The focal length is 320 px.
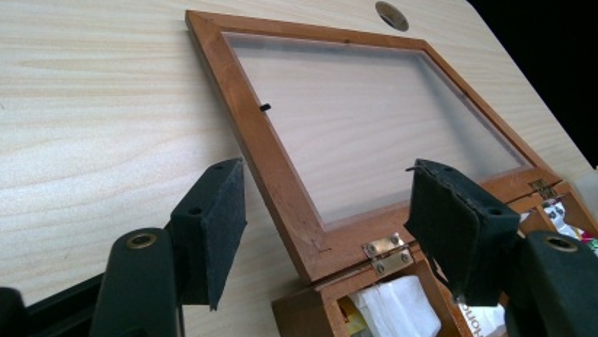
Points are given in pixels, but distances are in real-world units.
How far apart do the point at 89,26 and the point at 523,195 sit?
306 mm

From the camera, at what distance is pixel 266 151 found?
16.0 cm

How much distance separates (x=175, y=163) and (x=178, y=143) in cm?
1.3

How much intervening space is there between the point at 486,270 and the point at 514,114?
16.34 inches

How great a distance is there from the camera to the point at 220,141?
0.634 feet

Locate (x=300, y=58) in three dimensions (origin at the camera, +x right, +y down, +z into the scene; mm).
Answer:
(1, -87, 251)

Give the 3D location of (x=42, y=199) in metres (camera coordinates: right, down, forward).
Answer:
(-0.114, 0.014, 0.140)

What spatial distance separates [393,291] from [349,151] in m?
0.110

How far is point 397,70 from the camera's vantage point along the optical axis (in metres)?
0.304

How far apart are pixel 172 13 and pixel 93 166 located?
130mm

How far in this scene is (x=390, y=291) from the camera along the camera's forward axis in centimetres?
14.6

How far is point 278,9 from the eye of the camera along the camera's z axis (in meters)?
0.284

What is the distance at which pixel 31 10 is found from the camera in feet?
0.589

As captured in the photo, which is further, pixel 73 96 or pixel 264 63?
pixel 264 63

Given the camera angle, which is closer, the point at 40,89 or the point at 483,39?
the point at 40,89

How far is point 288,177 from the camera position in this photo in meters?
0.153

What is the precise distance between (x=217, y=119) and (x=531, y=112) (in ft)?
1.436

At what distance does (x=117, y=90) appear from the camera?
7.07 inches

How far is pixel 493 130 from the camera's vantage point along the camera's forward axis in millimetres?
292

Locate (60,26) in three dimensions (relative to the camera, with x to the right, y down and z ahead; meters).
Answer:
(-0.138, -0.082, 0.183)

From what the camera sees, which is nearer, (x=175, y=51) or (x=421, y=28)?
(x=175, y=51)

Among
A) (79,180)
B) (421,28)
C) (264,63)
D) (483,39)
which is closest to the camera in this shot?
(79,180)

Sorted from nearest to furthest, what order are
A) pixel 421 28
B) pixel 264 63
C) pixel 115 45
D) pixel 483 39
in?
pixel 115 45, pixel 264 63, pixel 421 28, pixel 483 39
